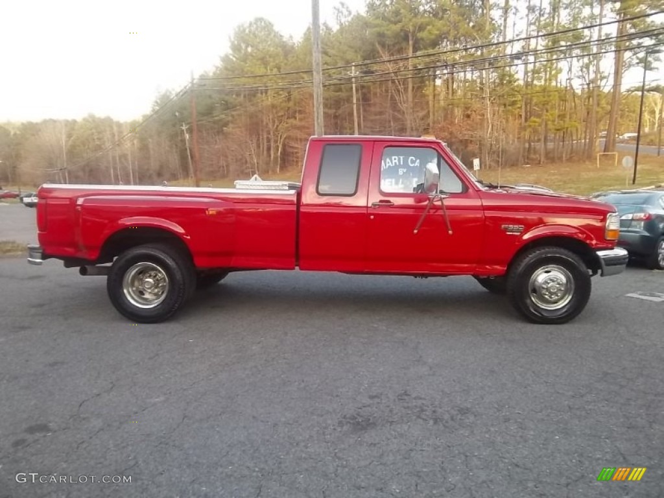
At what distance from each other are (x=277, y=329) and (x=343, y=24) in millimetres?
47370

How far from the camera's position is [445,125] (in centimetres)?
4438

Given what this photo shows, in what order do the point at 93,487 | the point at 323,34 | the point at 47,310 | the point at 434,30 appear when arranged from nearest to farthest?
1. the point at 93,487
2. the point at 47,310
3. the point at 434,30
4. the point at 323,34

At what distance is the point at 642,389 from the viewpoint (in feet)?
12.2

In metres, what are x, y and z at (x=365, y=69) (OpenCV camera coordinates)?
(2.75, -14.84, 40.56)

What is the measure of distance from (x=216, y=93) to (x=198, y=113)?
447 cm

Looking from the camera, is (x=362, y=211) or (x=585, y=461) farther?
(x=362, y=211)

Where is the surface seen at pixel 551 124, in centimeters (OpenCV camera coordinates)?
(2143, -1212, 4800)

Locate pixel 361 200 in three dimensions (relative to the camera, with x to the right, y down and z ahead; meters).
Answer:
(0.32, -0.53, 5.32)

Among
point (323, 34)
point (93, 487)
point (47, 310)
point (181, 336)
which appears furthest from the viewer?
point (323, 34)

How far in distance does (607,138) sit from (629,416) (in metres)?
48.8

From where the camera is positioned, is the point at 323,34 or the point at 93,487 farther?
the point at 323,34

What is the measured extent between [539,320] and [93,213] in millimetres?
4910

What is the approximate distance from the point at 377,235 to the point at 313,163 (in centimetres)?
107

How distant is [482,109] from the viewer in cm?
4488

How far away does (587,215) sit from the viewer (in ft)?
17.1

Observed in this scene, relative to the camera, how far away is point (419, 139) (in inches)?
215

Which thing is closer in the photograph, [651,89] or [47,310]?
[47,310]

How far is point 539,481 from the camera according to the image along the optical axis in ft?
8.49

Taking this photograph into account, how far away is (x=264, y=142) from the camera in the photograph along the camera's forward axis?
62031mm

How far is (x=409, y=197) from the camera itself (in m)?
5.27

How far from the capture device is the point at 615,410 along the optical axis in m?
3.38

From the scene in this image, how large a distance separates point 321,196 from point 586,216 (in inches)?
111
